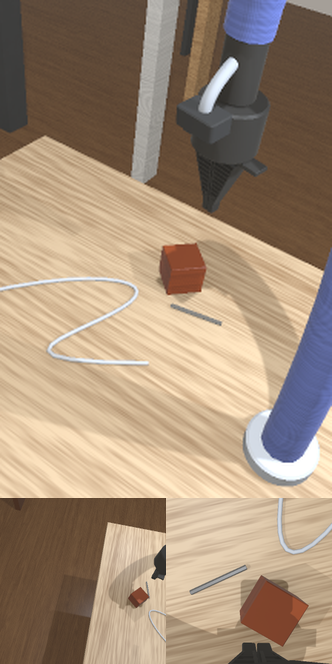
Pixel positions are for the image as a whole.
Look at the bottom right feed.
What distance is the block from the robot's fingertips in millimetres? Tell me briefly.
Measured at the fingertips, my distance to the block is 120 millimeters.

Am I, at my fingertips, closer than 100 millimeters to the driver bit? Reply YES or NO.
NO

